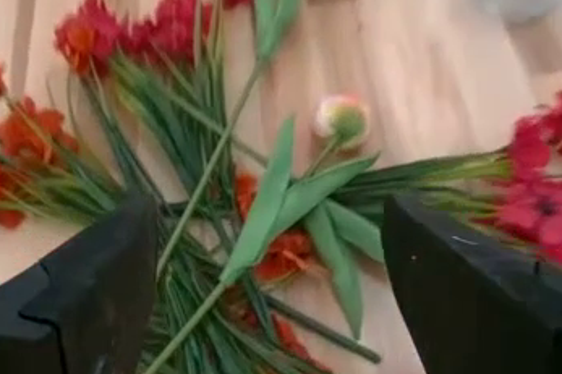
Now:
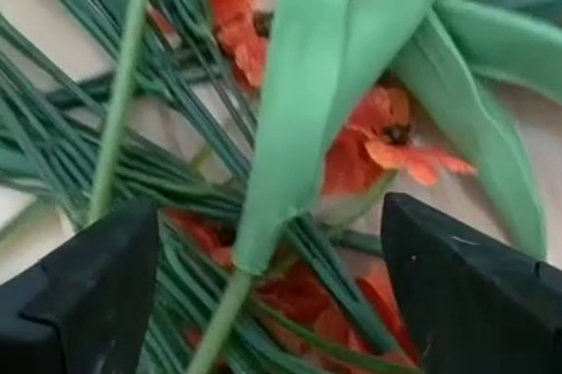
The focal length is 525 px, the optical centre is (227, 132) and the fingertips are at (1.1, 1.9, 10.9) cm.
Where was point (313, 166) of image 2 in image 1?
[262, 252]
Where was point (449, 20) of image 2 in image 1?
[328, 209]
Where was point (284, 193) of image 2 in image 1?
[244, 258]
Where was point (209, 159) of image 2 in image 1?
[219, 251]
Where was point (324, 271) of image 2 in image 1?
[255, 302]
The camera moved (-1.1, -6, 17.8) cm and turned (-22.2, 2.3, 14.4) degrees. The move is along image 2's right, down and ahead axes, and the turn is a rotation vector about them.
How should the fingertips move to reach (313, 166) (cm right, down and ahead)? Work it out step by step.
Same point in image 1: (262, 252)
Lens distortion: small
Corrected for the turn = (262, 252) rotated by (22.2, -2.3, -14.4) degrees = (243, 38)
Disparity in y = 38 - 166 = -128 px
Pixels from centre = 38 - 132 = -94 px
Depth = (focal length * move down - pixels from centre * move ahead) / disparity = (525 * (-6) - (-94) * 17.8) / (-128) = (-3150 - (-1673.2)) / (-128) = -1476.8 / (-128) = 11.5 cm
Right of the camera = (x - centre x) * depth / focal length = (313 - 227) * 11.5 / 525 = 1.9 cm
Down from the camera = (y - centre y) * depth / focal length = (166 - 132) * 11.5 / 525 = 0.7 cm
From the fingertips = (right, down, depth) - fingertips = (1.9, 0.7, 11.5) - (1.1, 1.9, 10.9) = (0.8, -1.2, 0.6) cm
Between the fingers? maybe
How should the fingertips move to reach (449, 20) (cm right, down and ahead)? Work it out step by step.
Same point in image 1: (328, 209)
Lens distortion: small
Corrected for the turn = (328, 209) rotated by (22.2, -2.3, -14.4) degrees = (299, -21)
Disparity in x = 299 - 449 = -150 px
Pixels from centre = 299 - 227 = 72 px
Depth = (focal length * move right - pixels from centre * move ahead) / disparity = (525 * (-1.1) - 72 * 17.8) / (-150) = (-577.5 - 1281.6) / (-150) = -1859.1 / (-150) = 12.4 cm
Right of the camera = (x - centre x) * depth / focal length = (449 - 227) * 12.4 / 525 = 5.2 cm
Down from the camera = (y - centre y) * depth / focal length = (20 - 132) * 12.4 / 525 = -2.6 cm
From the fingertips = (right, down, depth) - fingertips = (5.2, -2.6, 12.4) - (1.1, 1.9, 10.9) = (4.1, -4.5, 1.5) cm
Between the fingers? no
